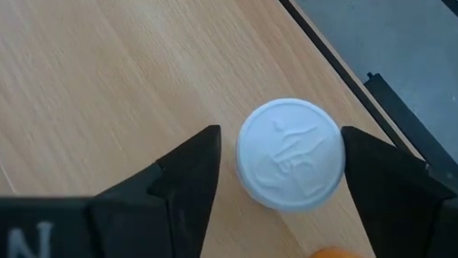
**Relative to the white-capped medicine bottle near (290, 152), how far left/right, up/down and forward/back is the light wood board near (99, 50), using the camera's directions? (in cm) A rough figure will do.**
left 11, up 5, forward 9

**Is the width of the white-capped medicine bottle greater than 2 centimeters? (yes/no)**
yes

